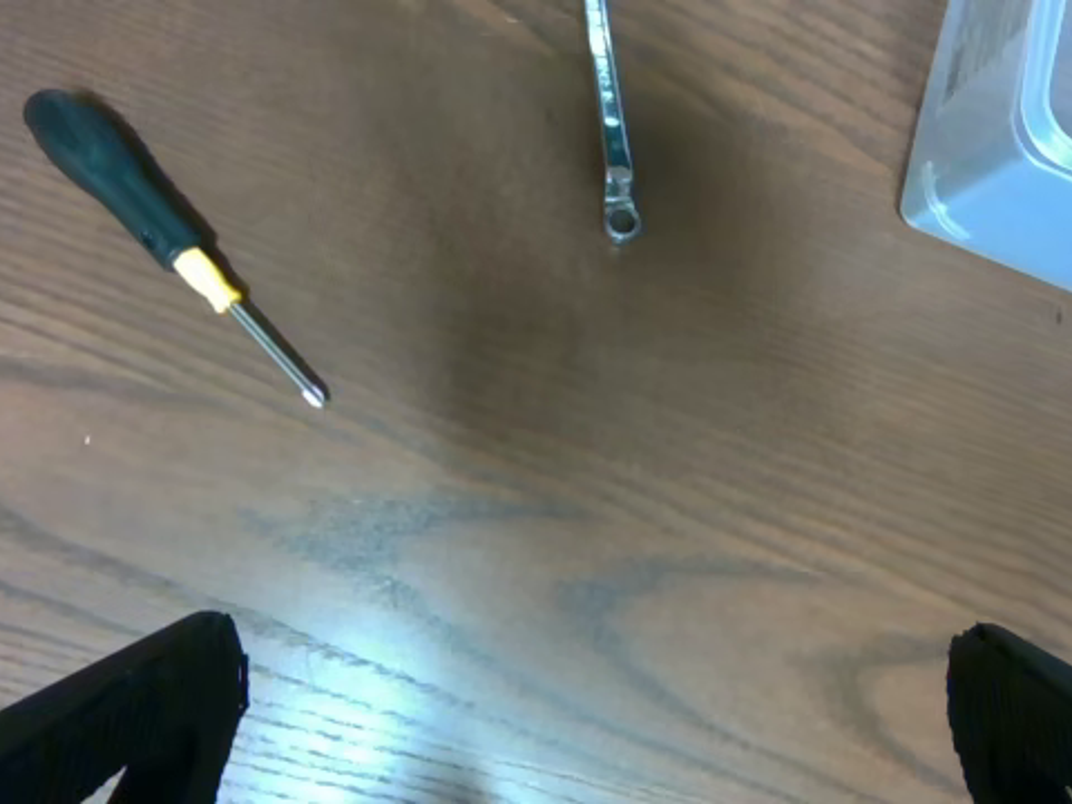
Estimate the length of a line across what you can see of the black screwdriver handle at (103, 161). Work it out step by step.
True size: about 7.6 cm
Edges: (35, 93), (188, 246)
Size in pixels = sqrt((188 - 35)^2 + (246 - 93)^2) = 216 px
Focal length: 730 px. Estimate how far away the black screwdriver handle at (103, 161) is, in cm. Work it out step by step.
Depth = focal length * true size / size in pixels = 730 * 7.6 / 216 = 25.7 cm
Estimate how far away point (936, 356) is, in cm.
32.3
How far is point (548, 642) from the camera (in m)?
0.283
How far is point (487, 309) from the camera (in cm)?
29.2
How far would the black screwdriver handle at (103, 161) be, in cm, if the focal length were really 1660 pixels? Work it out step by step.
Depth = focal length * true size / size in pixels = 1660 * 7.6 / 216 = 58.4 cm
